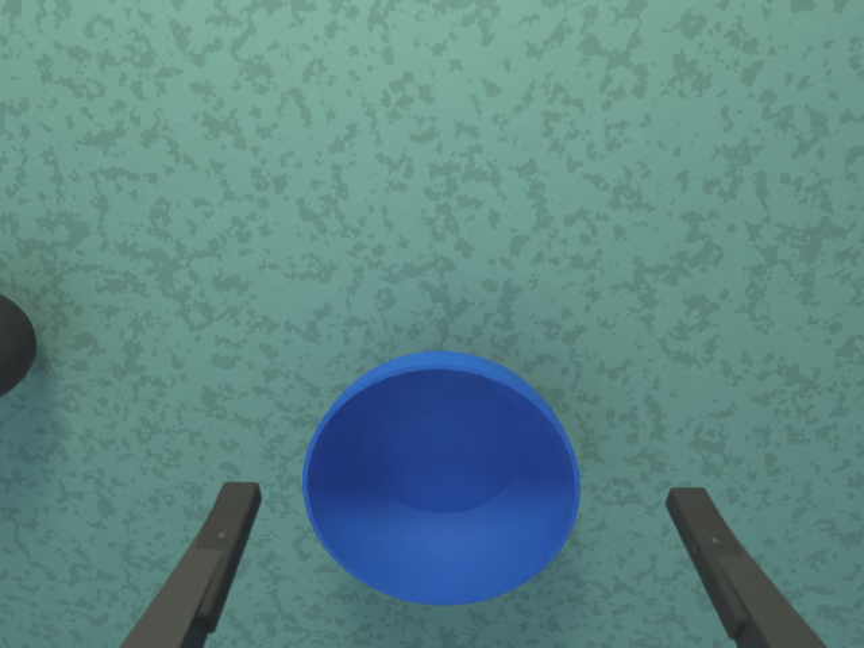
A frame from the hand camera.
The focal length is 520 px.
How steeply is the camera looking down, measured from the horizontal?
73 degrees.
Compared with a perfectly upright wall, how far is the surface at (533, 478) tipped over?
37 degrees.
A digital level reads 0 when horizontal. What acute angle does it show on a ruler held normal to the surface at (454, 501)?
90 degrees.
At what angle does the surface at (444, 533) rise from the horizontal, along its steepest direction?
54 degrees.
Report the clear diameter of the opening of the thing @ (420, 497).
11.4cm.
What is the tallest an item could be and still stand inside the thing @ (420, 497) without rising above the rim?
4.3cm.
